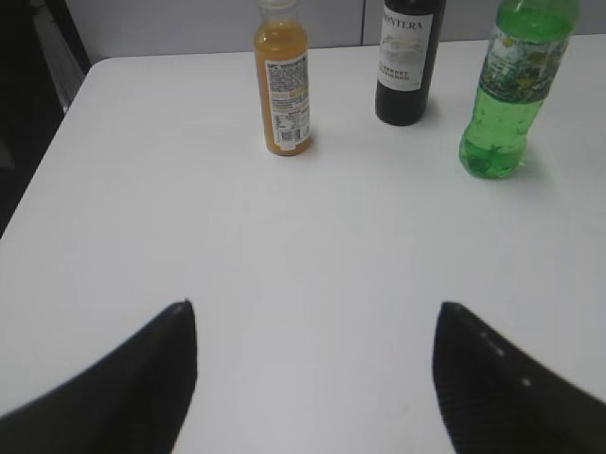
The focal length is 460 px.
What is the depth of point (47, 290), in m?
0.409
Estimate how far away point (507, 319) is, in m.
0.390
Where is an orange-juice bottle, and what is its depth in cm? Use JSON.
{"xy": [280, 40], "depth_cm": 43.8}
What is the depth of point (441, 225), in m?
0.462
